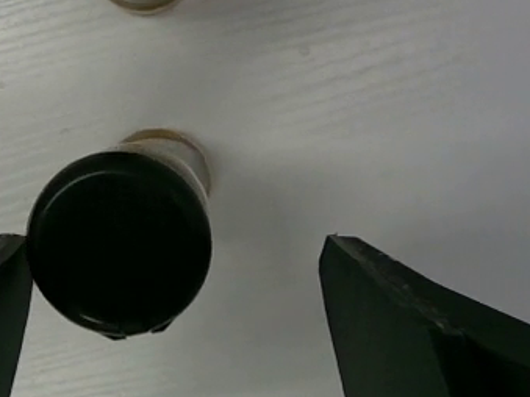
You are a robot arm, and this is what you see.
Give me the width of the black cap at [119, 232], please. Round it. Reply in plain English. -> Roughly 0.04 meters.
How far does the black cap at [119, 232] lie from the point of view of this shot? Round it. Reply in plain English. -> I'd estimate 0.13 meters.
